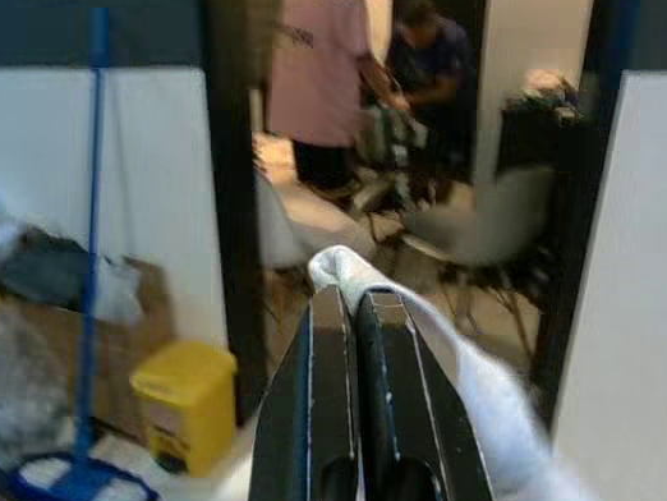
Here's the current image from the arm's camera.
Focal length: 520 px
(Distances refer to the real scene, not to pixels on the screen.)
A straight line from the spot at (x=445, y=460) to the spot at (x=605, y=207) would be 0.960 metres long.
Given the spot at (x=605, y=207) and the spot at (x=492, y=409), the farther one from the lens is the spot at (x=605, y=207).
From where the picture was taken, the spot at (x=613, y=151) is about 0.884 metres away.
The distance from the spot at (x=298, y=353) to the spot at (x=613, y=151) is 0.950 metres.
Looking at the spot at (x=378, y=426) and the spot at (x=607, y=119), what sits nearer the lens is the spot at (x=378, y=426).
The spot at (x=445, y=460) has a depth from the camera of 0.068 metres.
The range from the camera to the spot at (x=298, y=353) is 0.084 metres.
